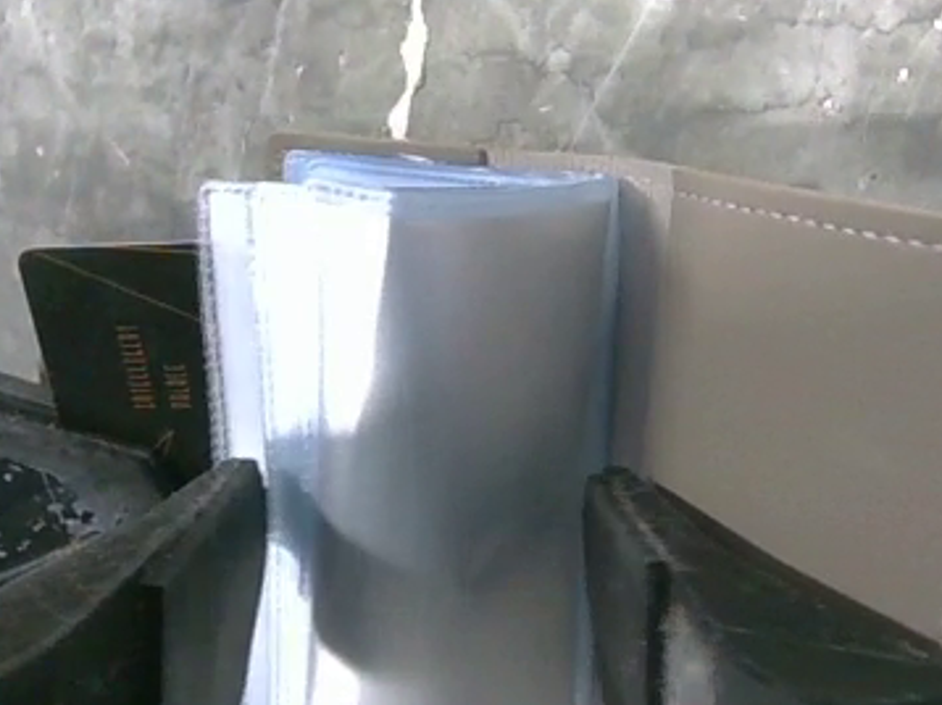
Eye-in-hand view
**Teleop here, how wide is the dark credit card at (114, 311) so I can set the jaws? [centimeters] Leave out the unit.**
2.5

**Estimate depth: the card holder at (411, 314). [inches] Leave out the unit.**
5.0

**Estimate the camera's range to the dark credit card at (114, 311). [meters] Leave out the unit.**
0.154

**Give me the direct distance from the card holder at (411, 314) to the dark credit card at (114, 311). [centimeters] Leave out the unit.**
5.4

